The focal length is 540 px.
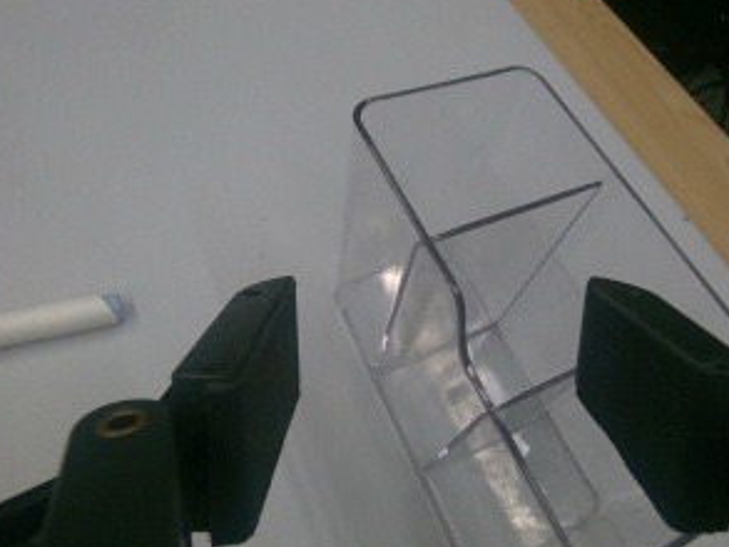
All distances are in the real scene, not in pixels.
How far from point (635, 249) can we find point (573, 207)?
0.02 m

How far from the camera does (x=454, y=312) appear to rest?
12.5 cm

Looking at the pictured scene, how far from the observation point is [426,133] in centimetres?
16.7

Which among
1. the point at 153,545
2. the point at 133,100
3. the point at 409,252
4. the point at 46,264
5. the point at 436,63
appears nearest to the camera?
the point at 153,545

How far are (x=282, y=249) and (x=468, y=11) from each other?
0.22 m

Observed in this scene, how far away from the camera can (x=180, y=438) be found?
0.220 ft

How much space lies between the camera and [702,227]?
0.30m

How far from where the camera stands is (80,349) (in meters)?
0.20

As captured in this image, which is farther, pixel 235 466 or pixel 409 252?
pixel 409 252

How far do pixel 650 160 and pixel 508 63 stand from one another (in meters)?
0.10

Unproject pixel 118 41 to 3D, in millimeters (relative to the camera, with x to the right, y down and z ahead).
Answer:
(-130, -123, 291)

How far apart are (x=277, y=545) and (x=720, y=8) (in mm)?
2169

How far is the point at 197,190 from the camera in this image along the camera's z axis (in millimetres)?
249

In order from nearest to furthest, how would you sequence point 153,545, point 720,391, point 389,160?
point 153,545, point 720,391, point 389,160

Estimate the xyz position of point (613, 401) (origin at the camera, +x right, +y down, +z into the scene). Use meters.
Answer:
(0.044, 0.022, 0.093)

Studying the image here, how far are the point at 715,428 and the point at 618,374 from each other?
2.0 centimetres

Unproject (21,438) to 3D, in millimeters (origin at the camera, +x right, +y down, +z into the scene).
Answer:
(-118, 57, 187)

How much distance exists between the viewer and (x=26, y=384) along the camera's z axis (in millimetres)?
196

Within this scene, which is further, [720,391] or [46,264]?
[46,264]

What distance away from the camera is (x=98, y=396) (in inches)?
7.77

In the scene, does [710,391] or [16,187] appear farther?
[16,187]

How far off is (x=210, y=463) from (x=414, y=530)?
0.14m

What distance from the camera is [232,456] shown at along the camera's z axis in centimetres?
6.7
